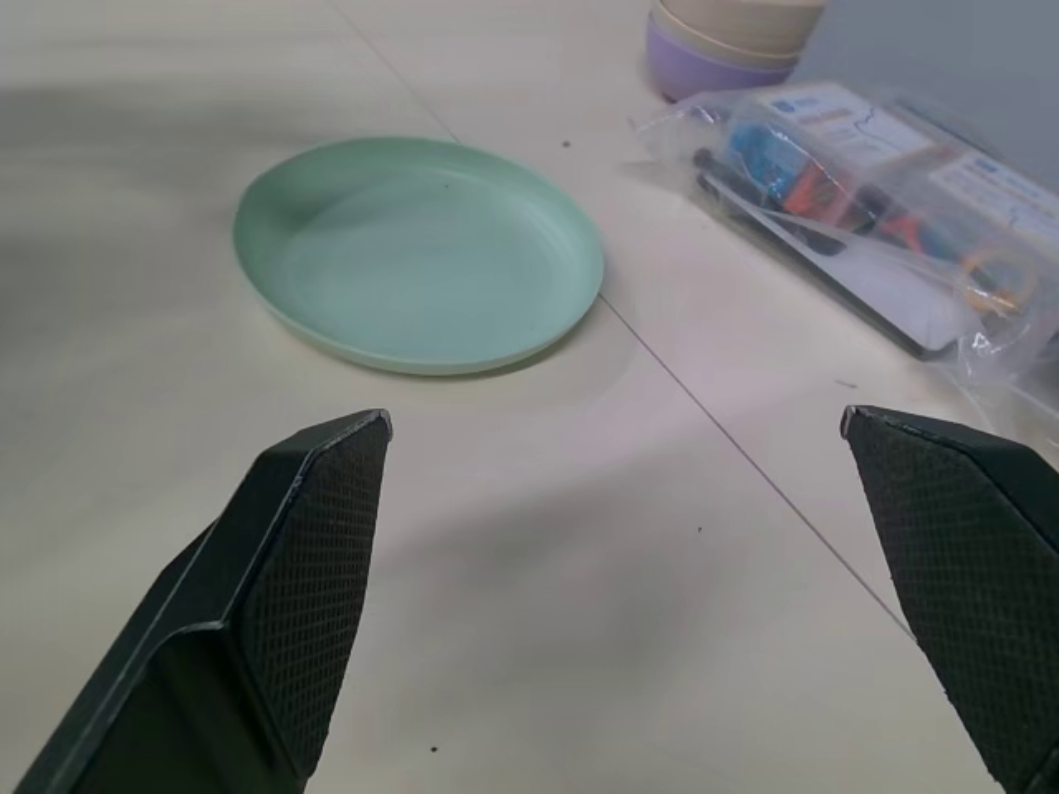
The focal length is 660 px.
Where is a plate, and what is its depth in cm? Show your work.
Pixel: (414, 250)
Opposite edges: (233, 226), (599, 287)
Apparent span = √((599 - 233)² + (287 - 226)²) = 371 px
True span ≈ 19.5 cm
Distance = focal length · true span / apparent span = 660 · 19.5 / 371 = 34.7 cm
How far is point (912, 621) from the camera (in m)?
0.09
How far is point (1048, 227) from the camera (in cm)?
43.8
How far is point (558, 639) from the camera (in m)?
0.23
